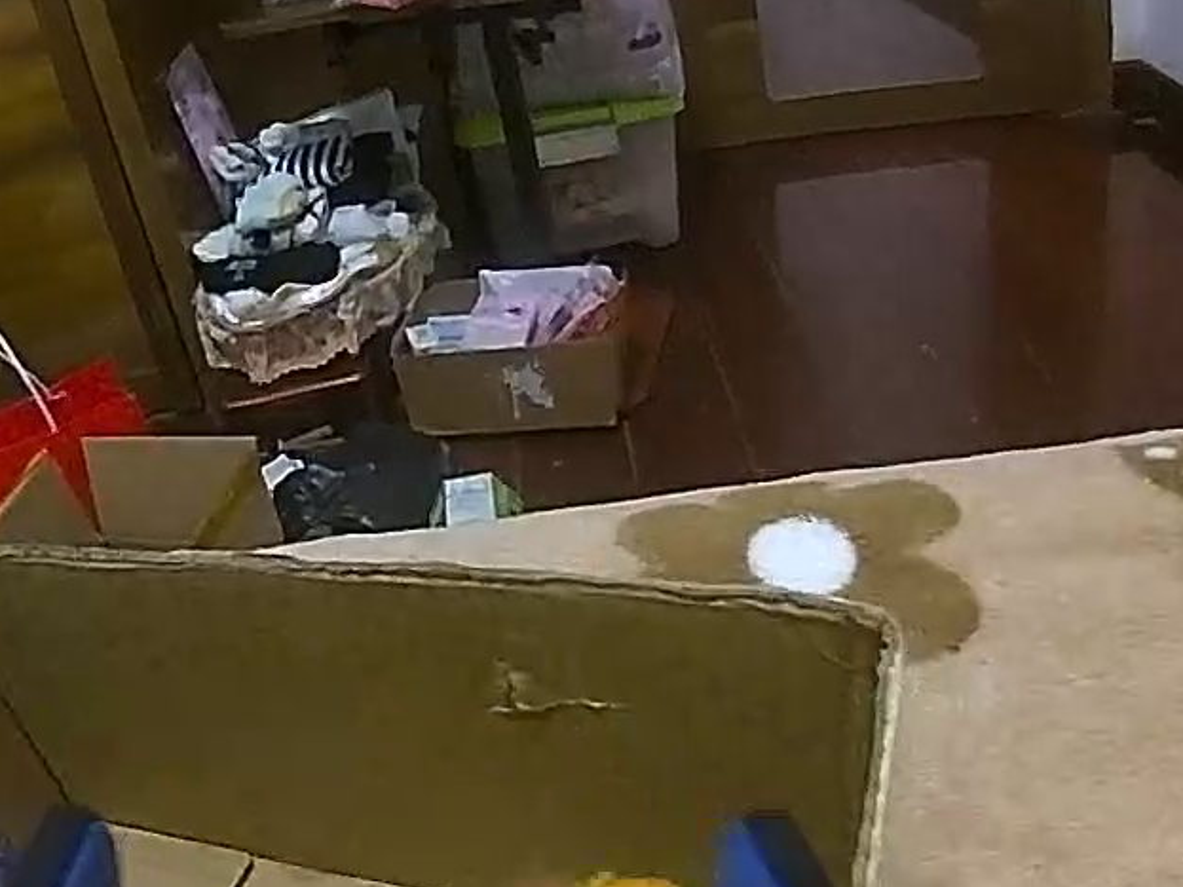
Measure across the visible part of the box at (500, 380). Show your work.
Real span ≈ 29.4 cm
Edge pixels: (403, 401), (659, 346)
Span in the image = √((659 − 403)² + (401 − 346)²) = 262 px
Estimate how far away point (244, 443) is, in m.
0.855
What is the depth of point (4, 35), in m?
1.237
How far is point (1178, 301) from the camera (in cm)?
126.1
